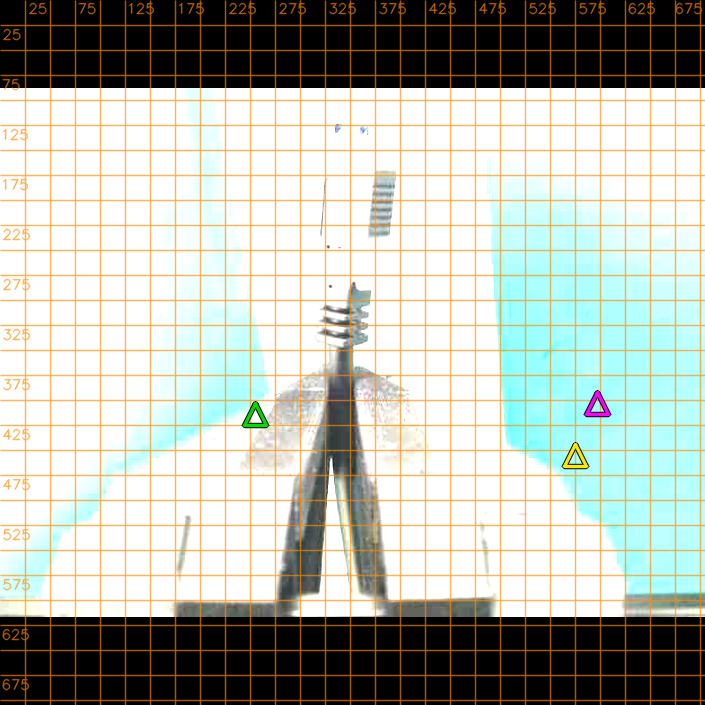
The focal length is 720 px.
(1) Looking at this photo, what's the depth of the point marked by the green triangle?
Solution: Around 114 mm
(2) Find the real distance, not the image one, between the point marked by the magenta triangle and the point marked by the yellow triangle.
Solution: Around 19 mm
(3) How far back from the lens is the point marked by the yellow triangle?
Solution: Around 239 mm
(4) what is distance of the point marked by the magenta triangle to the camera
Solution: Around 236 mm
